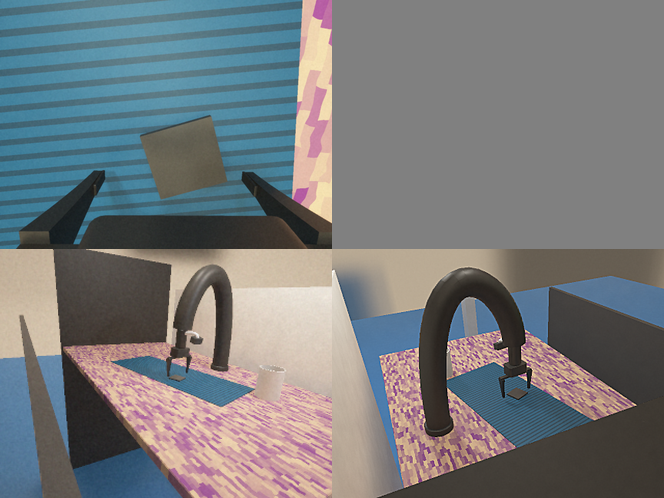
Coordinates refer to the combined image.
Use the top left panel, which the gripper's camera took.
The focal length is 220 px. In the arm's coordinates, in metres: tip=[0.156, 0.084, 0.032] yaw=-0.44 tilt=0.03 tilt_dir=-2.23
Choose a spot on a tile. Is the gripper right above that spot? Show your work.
Tile: pixel (184, 157)
Spot straight below the gripper: (173, 169)
Offset right in the picture ≈ 0.008 m
Offset up in the picture ≈ 0.009 m
Picture right, in the arm's axes = (cos(yaw), sin(yaw)) = (cos(-0.44), sin(-0.44)) = (0.905, -0.426)
Picture up, in the arm's axes = (-sin(yaw), cos(yaw)) = (0.426, 0.905)
Move = offset right × picture right + offset up × picture up = 0.008 × (0.905, -0.426) + 0.009 × (0.426, 0.905) = (0.011, 0.005) m
Target = tip + move = (0.156, 0.084) + (0.011, 0.005) = (0.167, 0.089) m
Distance to move = √(0.011² + 0.005²) = 0.012 m
Lined up (within 0.02 m)? 0.012 < 0.02, so yes
